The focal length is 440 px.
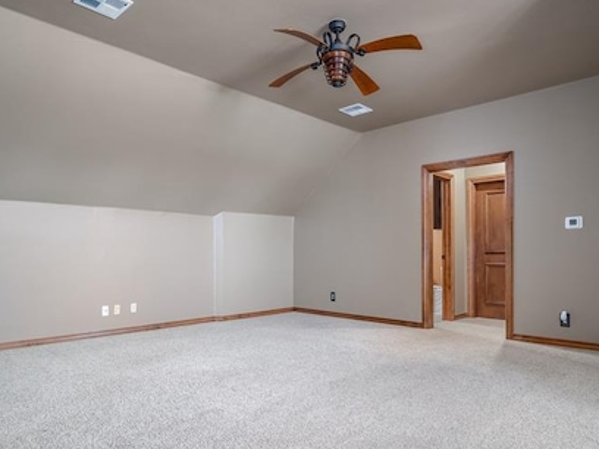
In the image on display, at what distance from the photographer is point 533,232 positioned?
478cm

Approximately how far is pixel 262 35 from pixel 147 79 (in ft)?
4.12

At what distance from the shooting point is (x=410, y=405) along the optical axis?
2739mm

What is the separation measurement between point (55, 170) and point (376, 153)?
4008mm

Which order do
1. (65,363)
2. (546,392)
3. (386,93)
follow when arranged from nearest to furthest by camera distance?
(546,392) → (65,363) → (386,93)

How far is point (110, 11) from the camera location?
3.14 m

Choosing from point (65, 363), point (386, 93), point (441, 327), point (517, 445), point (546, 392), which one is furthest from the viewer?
point (441, 327)

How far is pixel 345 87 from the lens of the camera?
4.60 m

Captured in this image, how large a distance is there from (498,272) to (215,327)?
4280mm

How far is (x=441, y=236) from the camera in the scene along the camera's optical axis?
22.1 feet

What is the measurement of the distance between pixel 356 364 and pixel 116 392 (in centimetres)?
193

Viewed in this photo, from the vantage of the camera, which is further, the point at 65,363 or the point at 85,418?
the point at 65,363

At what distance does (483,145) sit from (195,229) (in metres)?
3.83

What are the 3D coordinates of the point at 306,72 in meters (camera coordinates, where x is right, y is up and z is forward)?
(0.06, 1.44, 4.22)

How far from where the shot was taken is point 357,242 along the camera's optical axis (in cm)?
632

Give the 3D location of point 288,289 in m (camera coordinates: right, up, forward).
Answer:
(-0.18, -1.08, 7.11)

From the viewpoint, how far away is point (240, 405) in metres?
2.72

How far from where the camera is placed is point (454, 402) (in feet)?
9.18

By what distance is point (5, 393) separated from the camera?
2934 millimetres

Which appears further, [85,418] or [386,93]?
[386,93]

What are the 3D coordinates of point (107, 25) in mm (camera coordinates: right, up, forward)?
(-1452, 1500, 3342)

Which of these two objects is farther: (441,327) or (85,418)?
(441,327)

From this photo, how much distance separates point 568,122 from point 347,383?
360 cm
